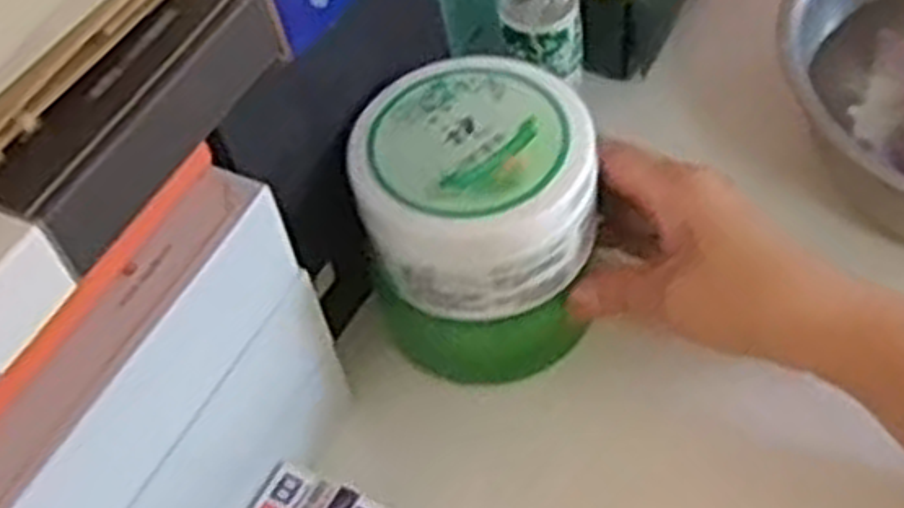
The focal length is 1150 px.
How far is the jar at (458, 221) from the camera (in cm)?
48.5
